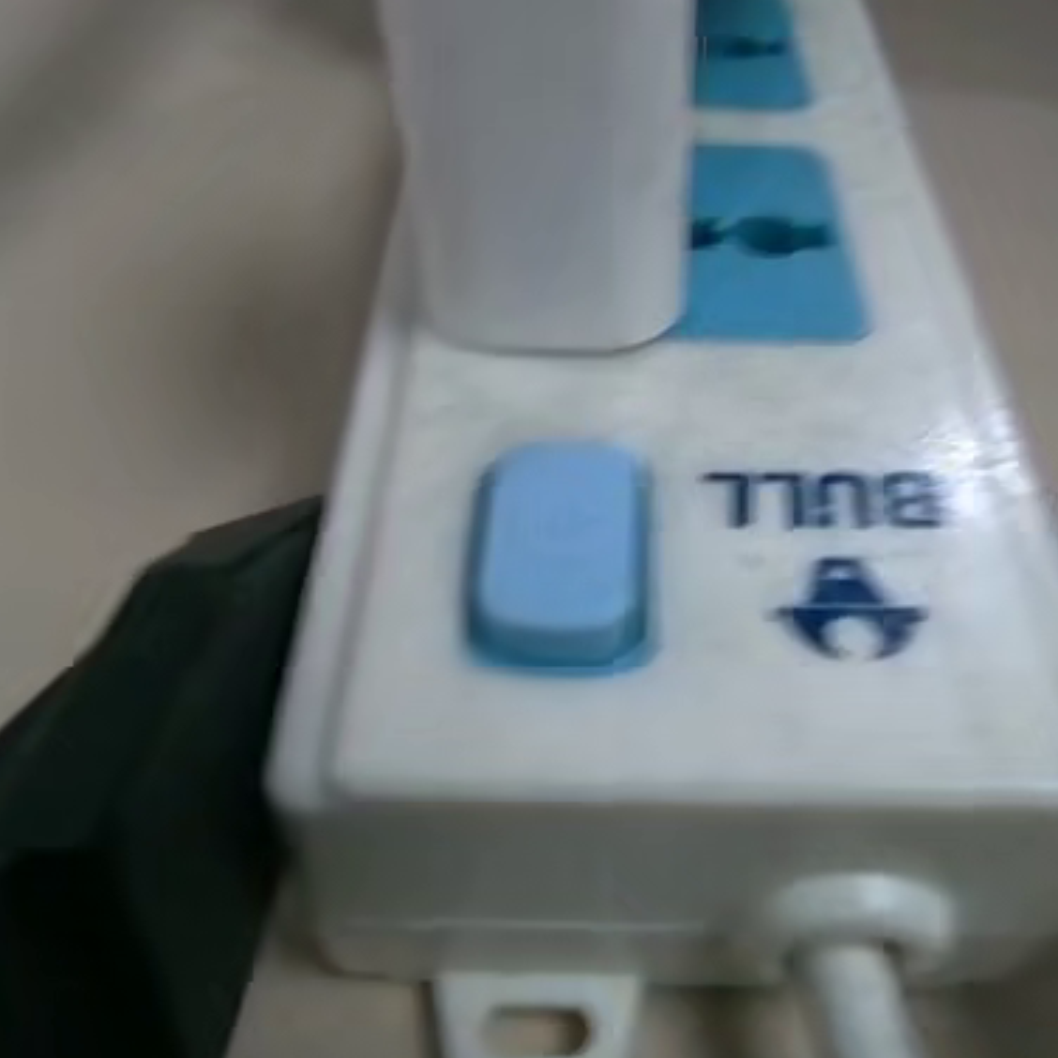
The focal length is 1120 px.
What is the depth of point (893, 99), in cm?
13.6
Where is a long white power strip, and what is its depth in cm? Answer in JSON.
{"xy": [842, 693], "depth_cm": 7.8}
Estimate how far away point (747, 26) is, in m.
0.145
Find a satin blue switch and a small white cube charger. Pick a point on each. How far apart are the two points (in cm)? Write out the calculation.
Satin blue switch: at (558, 558), depth ≈ 8.0 cm
Small white cube charger: at (527, 46), depth ≈ 8.2 cm
Offset in the image plane ≈ 3.8 cm
Depth offset = 8.2 - 8.0 = 0.2 cm
Straight-line distance = √(offset in the image plane² + depth offset²) = √(3.8² + 0.2²) = 3.8 cm
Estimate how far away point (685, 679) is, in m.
0.077
